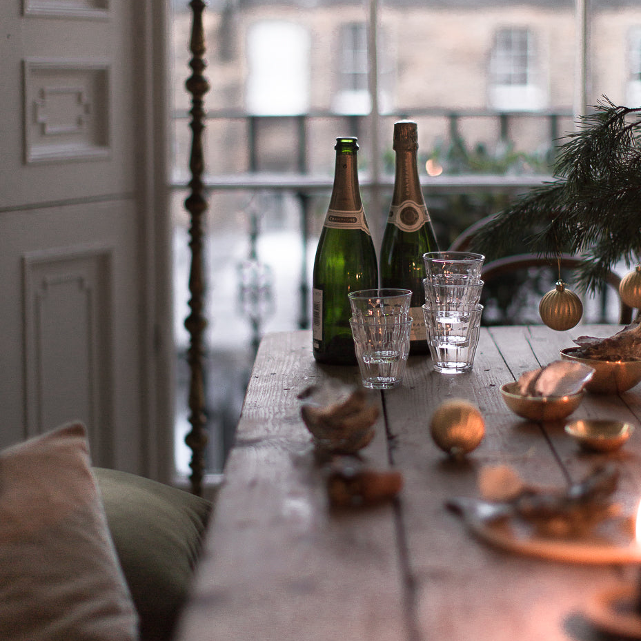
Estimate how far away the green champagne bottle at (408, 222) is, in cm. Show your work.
Endpoints: (399, 122), (425, 352)
Real span ≈ 34.9 cm
Apparent span = √((425 − 399)² + (352 − 122)²) = 231 px
Focal length ≈ 1070 px
Distance = focal length × real span ÷ apparent span = 1070 × 34.9 ÷ 231 = 161.7 cm
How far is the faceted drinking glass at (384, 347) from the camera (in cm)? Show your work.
Endpoints: (383, 316), (383, 389)
Real span ≈ 9.5 cm
Apparent span = 389 − 316 = 73 px
Distance = focal length × real span ÷ apparent span = 1070 × 9.5 ÷ 73 = 139.2 cm
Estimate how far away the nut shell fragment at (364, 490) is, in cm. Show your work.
Endpoints: (327, 490), (402, 484)
Real span ≈ 6.8 cm
Apparent span = √((402 − 327)² + (490 − 484)²) = 75 px
Distance = focal length × real span ÷ apparent span = 1070 × 6.8 ÷ 75 = 97.0 cm
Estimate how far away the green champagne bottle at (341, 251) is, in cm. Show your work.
Endpoints: (345, 137), (345, 364)
Real span ≈ 33.2 cm
Apparent span = 364 − 137 = 227 px
Distance = focal length × real span ÷ apparent span = 1070 × 33.2 ÷ 227 = 156.5 cm
